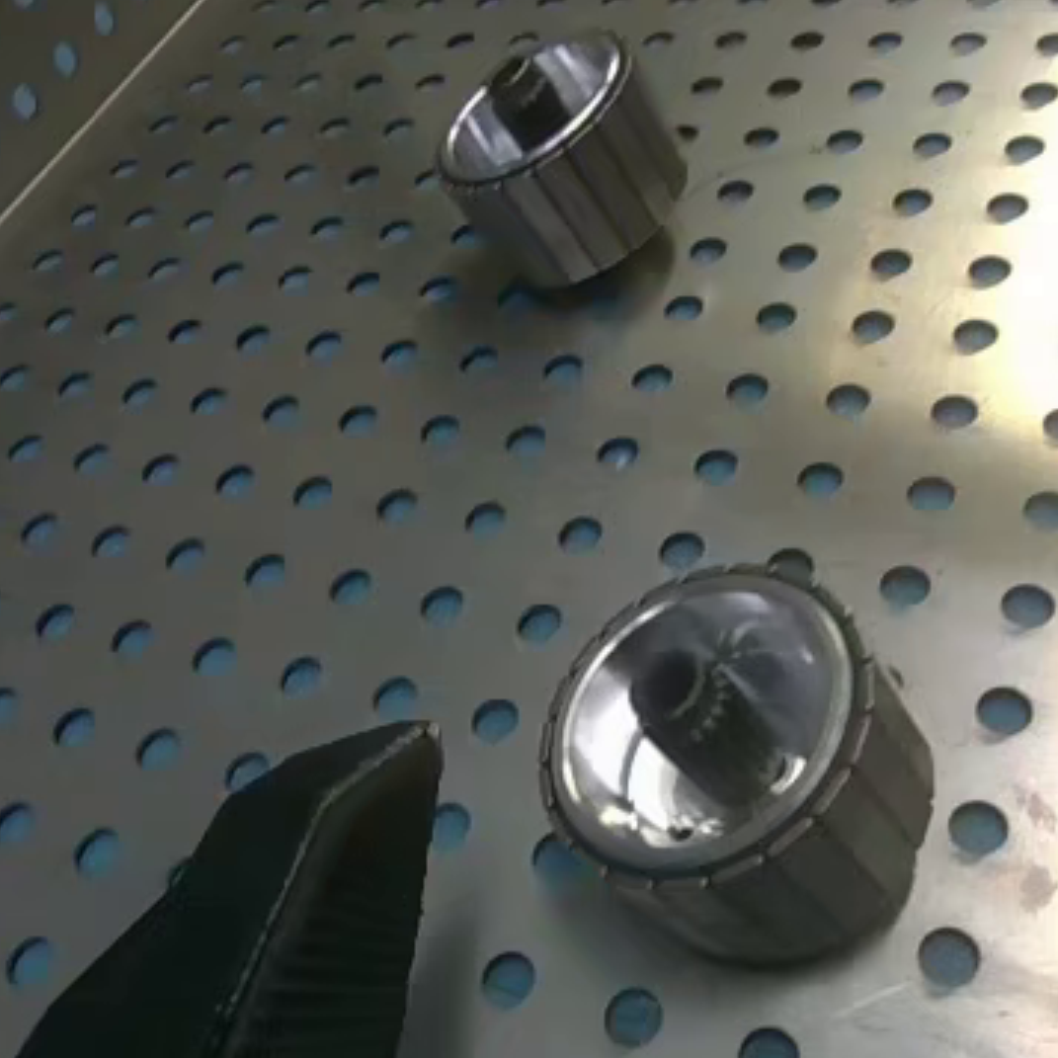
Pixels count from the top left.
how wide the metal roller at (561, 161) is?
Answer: 3.5 cm.
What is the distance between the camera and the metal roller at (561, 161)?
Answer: 17.2 cm.
